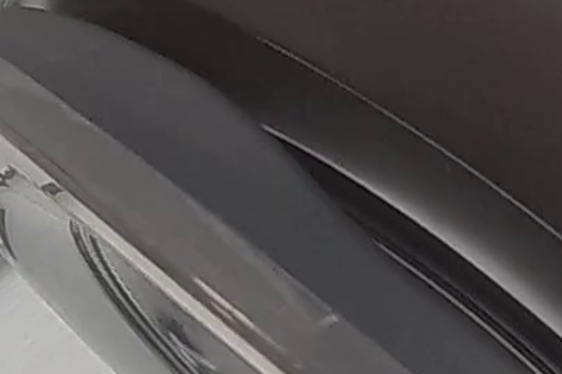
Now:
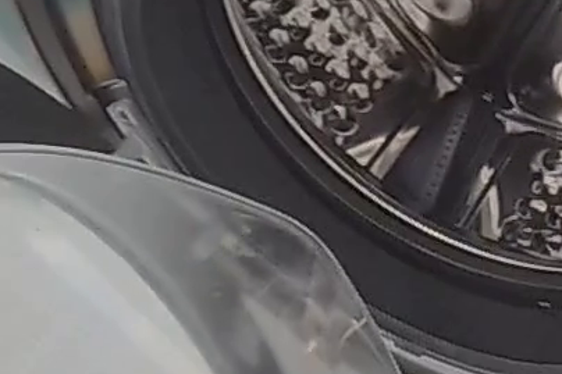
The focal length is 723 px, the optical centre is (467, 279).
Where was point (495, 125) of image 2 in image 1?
hidden
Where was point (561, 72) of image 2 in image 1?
out of view
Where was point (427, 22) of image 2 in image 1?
hidden
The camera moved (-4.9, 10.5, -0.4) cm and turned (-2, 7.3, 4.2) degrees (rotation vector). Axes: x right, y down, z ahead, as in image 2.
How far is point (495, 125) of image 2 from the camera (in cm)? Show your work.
Same point in image 1: hidden, so can't triangulate
Depth by eye ≈ 64.5 cm
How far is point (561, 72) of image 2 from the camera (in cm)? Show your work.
Same point in image 1: out of view, so can't triangulate
Depth by eye ≈ 58.6 cm
